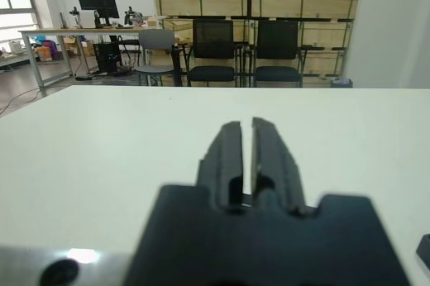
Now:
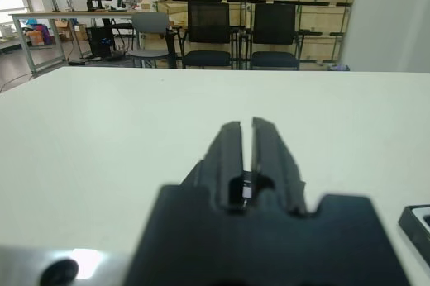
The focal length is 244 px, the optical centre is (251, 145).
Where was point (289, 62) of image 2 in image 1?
[292, 76]
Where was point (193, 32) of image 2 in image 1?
[198, 48]
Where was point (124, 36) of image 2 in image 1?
[130, 52]
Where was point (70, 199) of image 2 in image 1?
[81, 225]
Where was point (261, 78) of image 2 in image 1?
[268, 95]
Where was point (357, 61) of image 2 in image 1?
[360, 76]
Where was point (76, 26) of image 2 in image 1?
[84, 43]
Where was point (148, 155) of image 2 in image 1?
[158, 178]
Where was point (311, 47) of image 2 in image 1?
[313, 62]
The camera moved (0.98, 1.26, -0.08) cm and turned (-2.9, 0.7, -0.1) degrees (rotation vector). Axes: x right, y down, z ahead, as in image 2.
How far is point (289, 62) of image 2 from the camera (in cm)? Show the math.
Match in image 1: (292, 76)
Lens distortion: small
Without the rotation = (292, 76) rotated by (2.9, -0.7, 0.1) degrees = (290, 63)
Disparity in x = 290 - 289 = 1 px, too small to triangulate
Estimated depth ~ 263.4 cm
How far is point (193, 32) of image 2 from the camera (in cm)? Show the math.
Match in image 1: (198, 48)
Lens distortion: small
Without the rotation = (198, 48) rotated by (2.9, -0.7, 0.1) degrees = (194, 33)
Disparity in x = 194 - 193 = 1 px, too small to triangulate
Estimated depth ~ 267.4 cm
